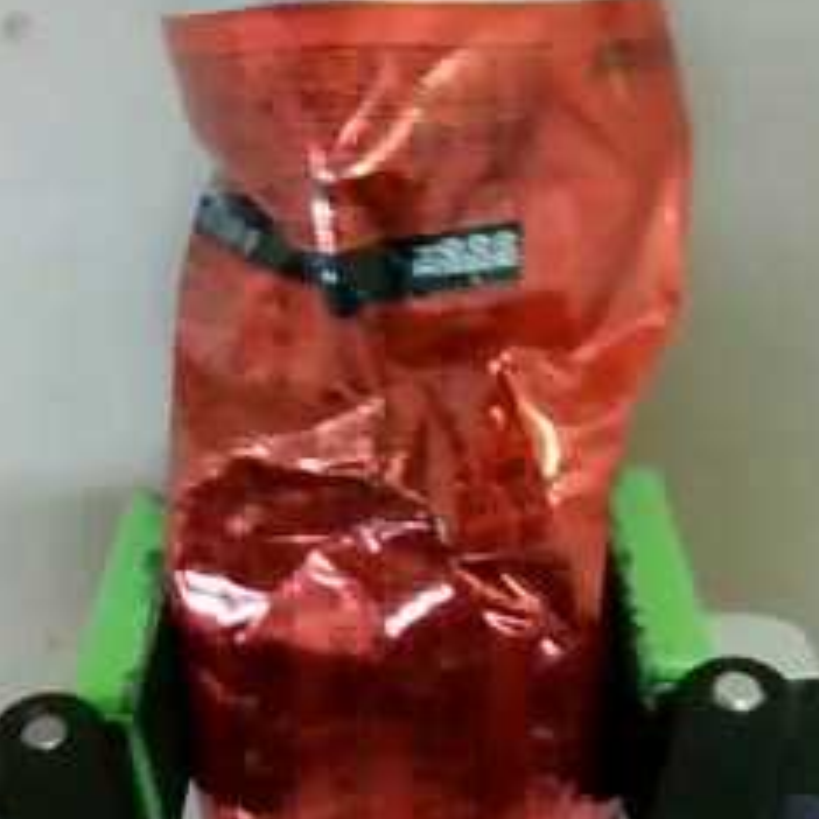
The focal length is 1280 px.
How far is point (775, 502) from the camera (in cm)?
16.5
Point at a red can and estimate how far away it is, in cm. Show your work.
Location: (432, 288)
Endpoints: (174, 454), (622, 448)
Apparent span = sqrt((622 - 174)^2 + (454 - 448)^2) = 448 px
True span: about 4.4 cm
Depth = focal length * true span / apparent span = 1280 * 4.4 / 448 = 12.6 cm
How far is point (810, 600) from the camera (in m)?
0.167
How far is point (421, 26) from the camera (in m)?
0.114
